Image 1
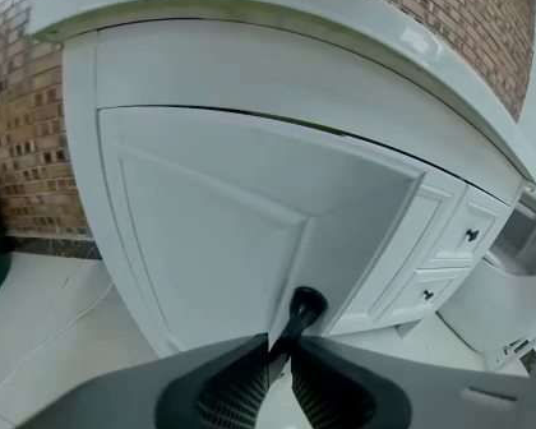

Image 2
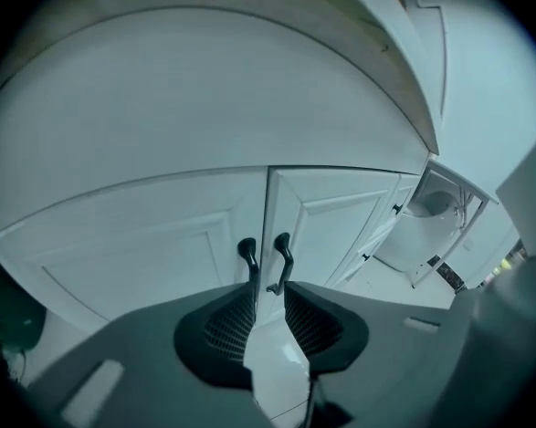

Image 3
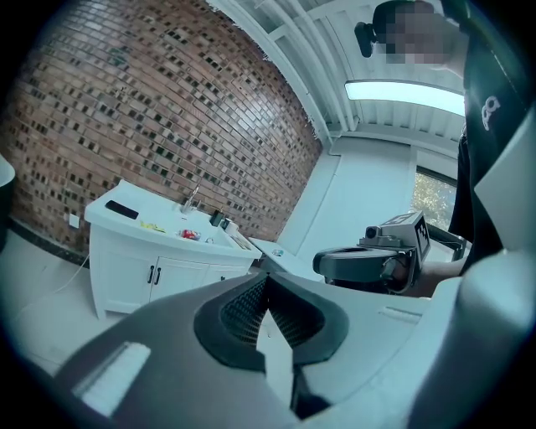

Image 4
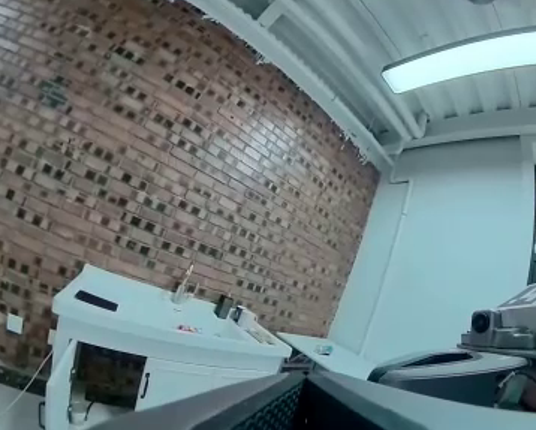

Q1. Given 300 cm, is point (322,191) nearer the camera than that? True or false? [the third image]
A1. True.

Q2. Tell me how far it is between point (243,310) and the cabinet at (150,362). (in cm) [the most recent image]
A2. Approximately 63.4 cm.

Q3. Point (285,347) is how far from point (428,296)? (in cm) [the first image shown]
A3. Looks like 58.9 cm.

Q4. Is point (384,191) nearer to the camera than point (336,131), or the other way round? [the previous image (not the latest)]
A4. That would be point (384,191).

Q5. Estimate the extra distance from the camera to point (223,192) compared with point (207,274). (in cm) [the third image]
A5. Estimated 38.5 cm.

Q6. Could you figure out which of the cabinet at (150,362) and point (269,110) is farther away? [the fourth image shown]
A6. Point (269,110), I'd say.

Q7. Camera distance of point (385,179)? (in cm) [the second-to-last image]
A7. Point (385,179) sits about 121.3 cm away.

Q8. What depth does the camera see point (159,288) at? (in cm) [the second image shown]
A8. The camera is 11.5 cm from point (159,288).

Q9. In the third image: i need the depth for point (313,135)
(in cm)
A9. 163.4 cm, roughly.

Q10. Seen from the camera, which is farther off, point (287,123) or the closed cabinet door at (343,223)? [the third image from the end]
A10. The closed cabinet door at (343,223) lies farther out.

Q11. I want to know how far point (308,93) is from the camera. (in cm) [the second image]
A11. Estimated at 6.8 cm.

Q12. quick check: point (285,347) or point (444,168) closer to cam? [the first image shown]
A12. Closer: point (285,347)

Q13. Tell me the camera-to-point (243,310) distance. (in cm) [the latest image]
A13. Roughly 126.8 cm from the viewpoint.

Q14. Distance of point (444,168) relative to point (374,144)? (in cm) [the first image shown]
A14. Roughly 15.6 cm in a straight line.

